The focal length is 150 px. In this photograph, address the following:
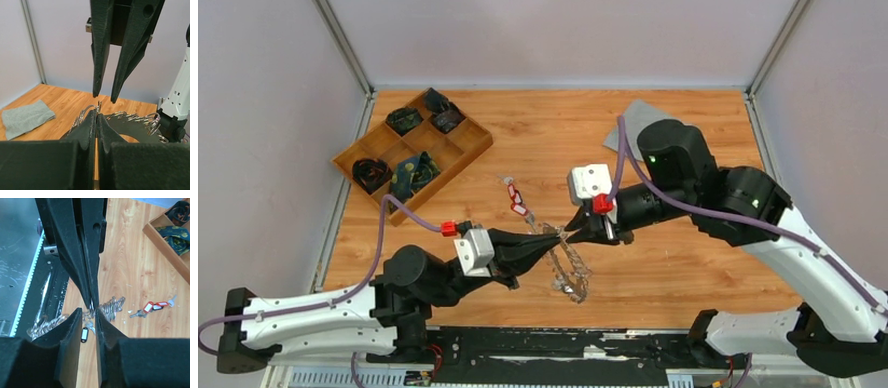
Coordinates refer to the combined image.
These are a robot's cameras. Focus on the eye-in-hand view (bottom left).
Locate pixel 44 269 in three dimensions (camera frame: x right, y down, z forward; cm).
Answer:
(-16.8, -7.8, 51.7)

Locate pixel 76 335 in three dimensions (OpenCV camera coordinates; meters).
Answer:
(-0.012, 0.027, 0.098)

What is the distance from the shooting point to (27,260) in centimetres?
51.6

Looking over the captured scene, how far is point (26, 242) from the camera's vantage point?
0.530 meters

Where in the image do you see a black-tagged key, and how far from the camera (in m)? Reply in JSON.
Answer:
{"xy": [84, 334], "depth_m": 0.490}

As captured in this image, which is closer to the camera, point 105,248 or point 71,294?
point 71,294

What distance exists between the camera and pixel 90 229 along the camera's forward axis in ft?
0.464

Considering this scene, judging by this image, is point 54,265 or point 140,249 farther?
point 140,249

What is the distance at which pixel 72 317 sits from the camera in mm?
116

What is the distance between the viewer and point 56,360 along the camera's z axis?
0.051 meters

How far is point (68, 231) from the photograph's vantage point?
0.137 metres

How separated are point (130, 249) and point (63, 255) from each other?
1.523ft

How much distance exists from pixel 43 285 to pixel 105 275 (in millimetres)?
215

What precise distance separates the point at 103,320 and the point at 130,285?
46.5cm

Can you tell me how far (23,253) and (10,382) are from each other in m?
0.561

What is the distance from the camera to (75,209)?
136 millimetres

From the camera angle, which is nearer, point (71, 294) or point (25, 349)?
point (25, 349)

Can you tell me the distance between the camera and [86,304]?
16.1 centimetres
